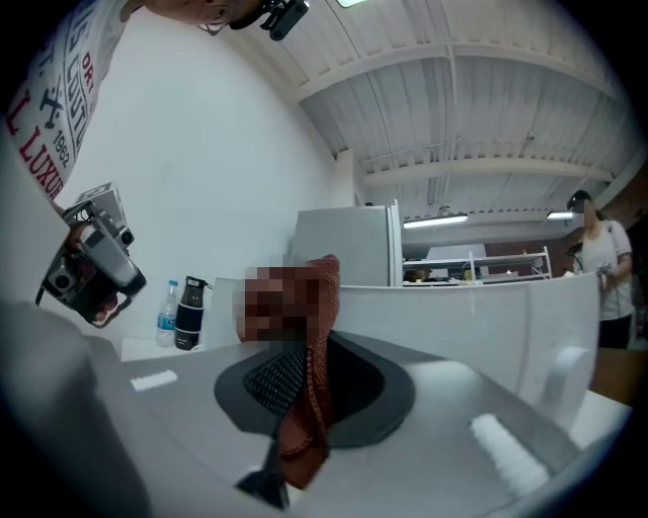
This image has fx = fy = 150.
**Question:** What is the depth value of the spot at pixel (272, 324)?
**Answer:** approx. 103 mm

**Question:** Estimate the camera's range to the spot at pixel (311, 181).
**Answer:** approx. 1268 mm

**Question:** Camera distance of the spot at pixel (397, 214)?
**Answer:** approx. 691 mm

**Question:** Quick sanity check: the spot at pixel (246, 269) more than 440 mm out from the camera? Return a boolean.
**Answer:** true

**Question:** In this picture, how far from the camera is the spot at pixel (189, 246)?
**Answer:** approx. 480 mm

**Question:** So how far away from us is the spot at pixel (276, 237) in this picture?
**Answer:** approx. 898 mm

